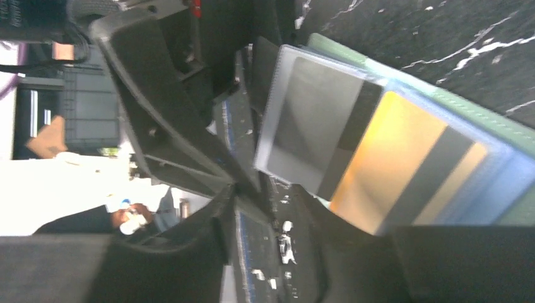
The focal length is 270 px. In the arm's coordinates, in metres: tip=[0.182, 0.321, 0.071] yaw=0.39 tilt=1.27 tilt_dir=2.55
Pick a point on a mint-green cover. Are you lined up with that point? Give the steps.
Mint-green cover: pixel (517, 135)
Spot straight below the gripper: (336, 185)
Error right in the image ≈ 0.093 m
Error up in the image ≈ 0.023 m
Image right, in the arm's axes = (cos(yaw), sin(yaw)) = (cos(0.39), sin(0.39)) = (0.925, 0.380)
Image up, in the arm's axes = (-sin(yaw), cos(yaw)) = (-0.380, 0.925)
Move = error right × image right + error up × image up = 0.093 × (0.925, 0.380) + 0.023 × (-0.380, 0.925) = (0.077, 0.057) m
Target = tip + move = (0.182, 0.321) + (0.077, 0.057) = (0.259, 0.378) m
Distance to move = √(0.077² + 0.057²) = 0.096 m
Lined up (within 0.02 m)? 0.096 ≥ 0.02, so no
